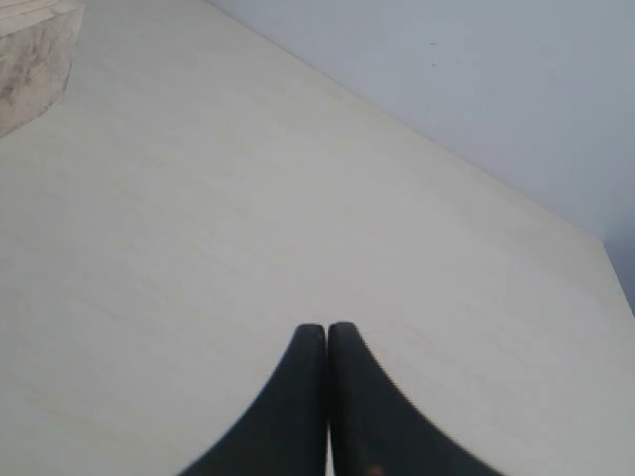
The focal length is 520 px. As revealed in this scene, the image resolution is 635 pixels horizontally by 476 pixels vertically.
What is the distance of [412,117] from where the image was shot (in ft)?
2.091

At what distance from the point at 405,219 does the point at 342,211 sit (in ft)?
0.252

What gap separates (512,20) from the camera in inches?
21.36

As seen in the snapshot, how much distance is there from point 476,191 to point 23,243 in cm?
48.7

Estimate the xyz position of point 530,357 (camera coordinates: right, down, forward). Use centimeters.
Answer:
(18.2, 10.1, 45.2)

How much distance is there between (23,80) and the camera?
0.997 feet

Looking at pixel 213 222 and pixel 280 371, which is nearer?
pixel 280 371

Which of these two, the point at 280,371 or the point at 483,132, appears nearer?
the point at 280,371

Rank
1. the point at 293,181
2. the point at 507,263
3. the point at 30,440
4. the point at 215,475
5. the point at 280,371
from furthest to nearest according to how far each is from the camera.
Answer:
the point at 507,263, the point at 293,181, the point at 30,440, the point at 280,371, the point at 215,475

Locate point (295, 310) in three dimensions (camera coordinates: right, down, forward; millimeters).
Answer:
(-15, 49, 352)

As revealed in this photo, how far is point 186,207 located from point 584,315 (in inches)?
16.80

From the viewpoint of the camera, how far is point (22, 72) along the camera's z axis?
0.297 m

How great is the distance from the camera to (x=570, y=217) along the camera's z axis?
690 mm

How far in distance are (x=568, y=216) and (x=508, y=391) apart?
1.204 feet

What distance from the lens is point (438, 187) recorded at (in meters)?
0.580

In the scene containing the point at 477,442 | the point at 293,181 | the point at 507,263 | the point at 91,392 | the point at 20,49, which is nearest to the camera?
the point at 91,392

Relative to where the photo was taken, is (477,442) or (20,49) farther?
(477,442)

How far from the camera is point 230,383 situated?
0.962 feet

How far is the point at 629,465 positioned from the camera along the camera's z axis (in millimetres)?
423

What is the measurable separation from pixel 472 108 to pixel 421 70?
77 millimetres

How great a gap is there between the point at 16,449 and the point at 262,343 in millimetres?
137

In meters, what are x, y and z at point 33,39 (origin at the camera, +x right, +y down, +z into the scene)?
(-0.158, -0.110, 0.289)

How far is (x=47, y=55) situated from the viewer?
0.312 meters
